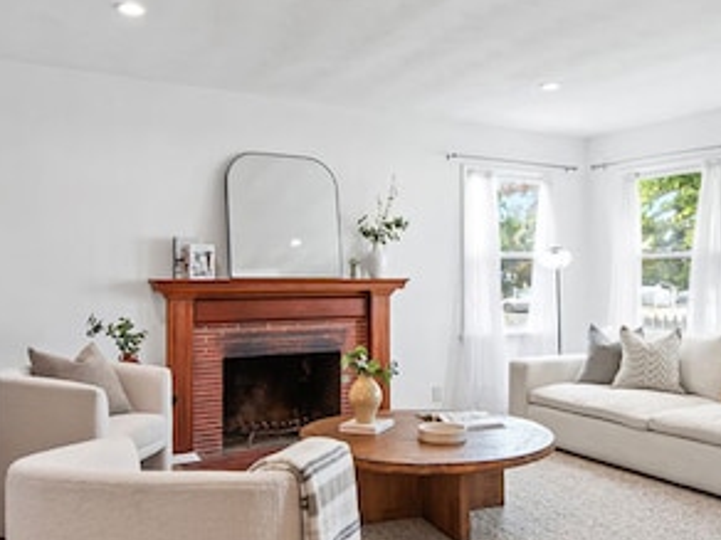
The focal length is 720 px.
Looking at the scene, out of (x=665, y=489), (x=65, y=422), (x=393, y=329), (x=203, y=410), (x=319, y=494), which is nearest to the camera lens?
(x=319, y=494)

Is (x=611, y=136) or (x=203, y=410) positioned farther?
(x=611, y=136)

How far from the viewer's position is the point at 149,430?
3323mm

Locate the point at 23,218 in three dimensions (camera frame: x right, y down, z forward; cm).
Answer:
(-194, -30, 423)

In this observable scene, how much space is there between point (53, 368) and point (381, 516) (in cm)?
169

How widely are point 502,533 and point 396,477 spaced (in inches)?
22.2

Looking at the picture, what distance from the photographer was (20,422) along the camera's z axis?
315 centimetres

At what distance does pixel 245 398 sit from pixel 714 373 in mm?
3103

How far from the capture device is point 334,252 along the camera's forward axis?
16.8 ft

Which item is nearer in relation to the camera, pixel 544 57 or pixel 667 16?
pixel 667 16

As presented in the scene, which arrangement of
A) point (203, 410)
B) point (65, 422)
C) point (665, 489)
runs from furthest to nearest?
1. point (203, 410)
2. point (665, 489)
3. point (65, 422)

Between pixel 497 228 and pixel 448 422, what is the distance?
2.75m

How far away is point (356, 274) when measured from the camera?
5242 millimetres

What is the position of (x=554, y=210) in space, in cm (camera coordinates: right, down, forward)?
(169, -51, 617)

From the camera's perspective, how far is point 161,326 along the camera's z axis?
4.57 m

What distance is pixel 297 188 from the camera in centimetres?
501

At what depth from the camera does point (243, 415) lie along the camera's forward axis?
16.5 feet

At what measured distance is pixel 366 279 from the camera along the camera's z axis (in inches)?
200

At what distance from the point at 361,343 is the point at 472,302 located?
3.62 ft

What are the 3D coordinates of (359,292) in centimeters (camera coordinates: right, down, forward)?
(0, 16, 514)

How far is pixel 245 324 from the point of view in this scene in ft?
15.6

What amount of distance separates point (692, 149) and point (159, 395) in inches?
168

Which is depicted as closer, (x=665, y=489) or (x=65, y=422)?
(x=65, y=422)
